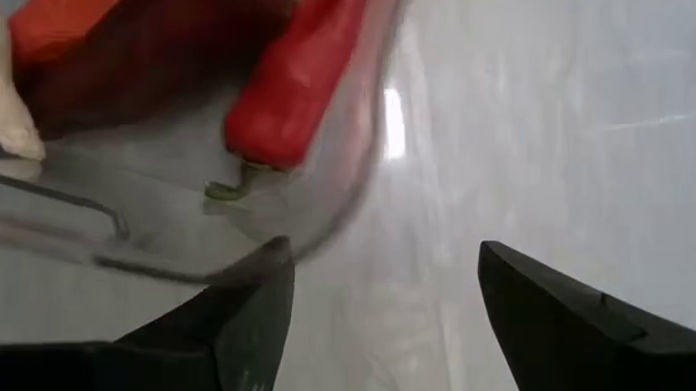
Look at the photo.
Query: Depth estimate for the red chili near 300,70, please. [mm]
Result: 152
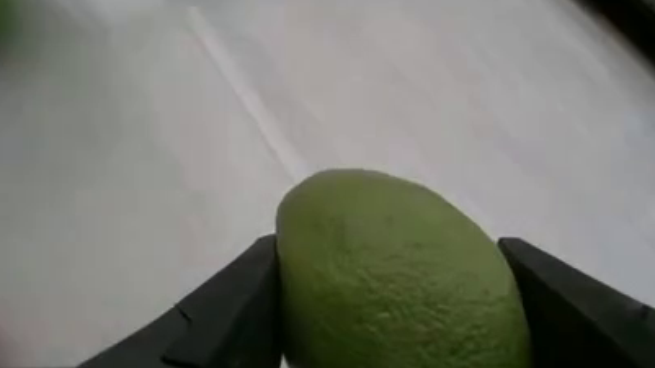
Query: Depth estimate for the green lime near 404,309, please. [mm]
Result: 84
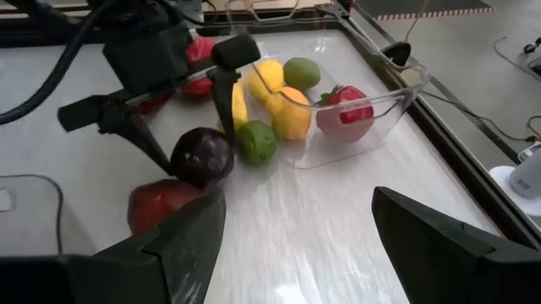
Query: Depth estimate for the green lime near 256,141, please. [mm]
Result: 312
